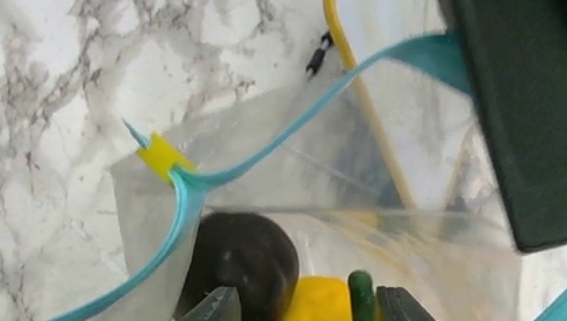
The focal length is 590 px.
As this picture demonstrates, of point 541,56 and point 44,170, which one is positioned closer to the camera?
point 541,56

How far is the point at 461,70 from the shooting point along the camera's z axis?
0.133 meters

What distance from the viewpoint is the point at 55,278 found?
35.7cm

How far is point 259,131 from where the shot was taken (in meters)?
0.466

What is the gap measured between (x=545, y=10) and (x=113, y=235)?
323mm

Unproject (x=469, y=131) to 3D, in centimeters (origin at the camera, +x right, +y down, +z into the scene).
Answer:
(16.1, -2.5, 50.0)

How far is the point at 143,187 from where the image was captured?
410mm

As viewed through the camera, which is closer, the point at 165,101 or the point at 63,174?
the point at 63,174

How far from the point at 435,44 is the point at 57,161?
0.326 metres

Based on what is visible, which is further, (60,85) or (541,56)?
(60,85)

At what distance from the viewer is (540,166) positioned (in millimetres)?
112

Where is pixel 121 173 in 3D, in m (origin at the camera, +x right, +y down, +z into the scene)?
(-0.108, 0.010, 0.412)

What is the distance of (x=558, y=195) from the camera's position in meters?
0.110

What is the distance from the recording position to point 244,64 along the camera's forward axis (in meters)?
0.511

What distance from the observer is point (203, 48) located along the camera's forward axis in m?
0.507

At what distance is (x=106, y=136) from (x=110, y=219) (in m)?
0.067

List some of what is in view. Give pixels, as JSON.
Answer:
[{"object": "zipper", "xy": [165, 252]}]

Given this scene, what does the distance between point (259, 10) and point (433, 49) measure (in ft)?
1.441
